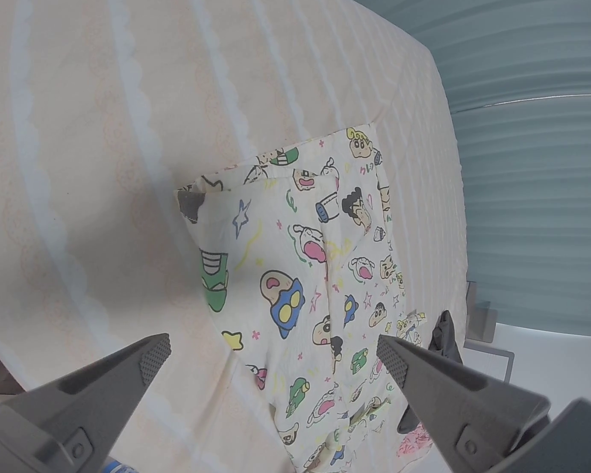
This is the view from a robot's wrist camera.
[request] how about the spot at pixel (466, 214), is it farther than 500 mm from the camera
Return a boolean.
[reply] True
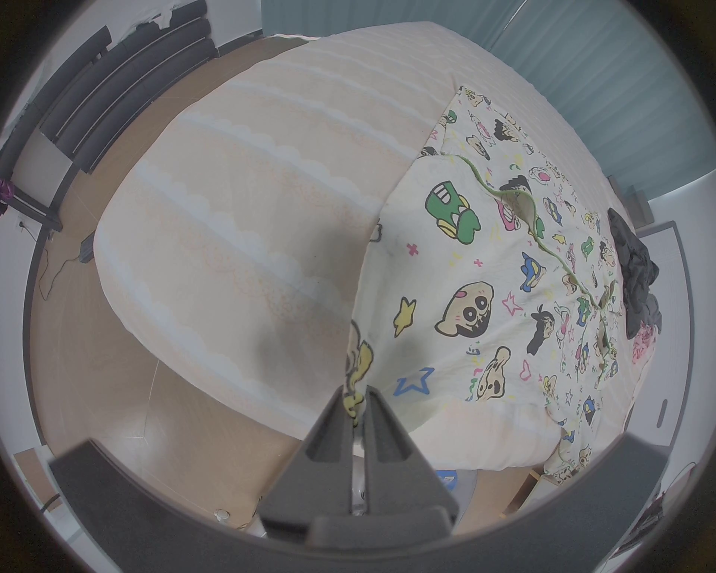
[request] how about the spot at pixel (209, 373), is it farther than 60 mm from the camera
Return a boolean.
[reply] True
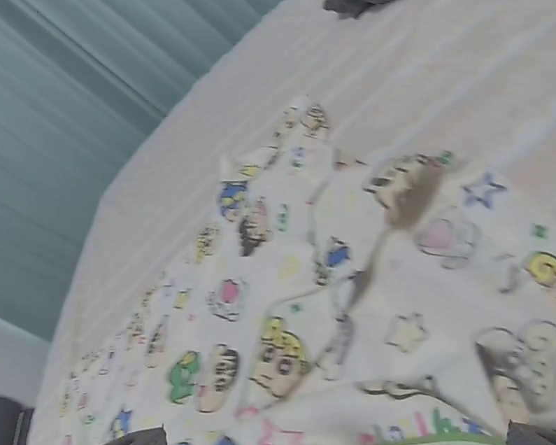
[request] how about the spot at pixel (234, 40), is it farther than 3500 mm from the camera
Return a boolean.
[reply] False
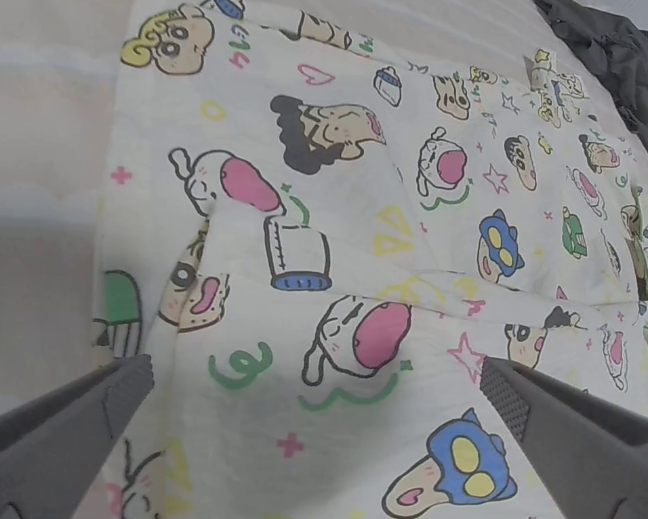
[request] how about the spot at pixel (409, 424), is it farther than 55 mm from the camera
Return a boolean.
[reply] True
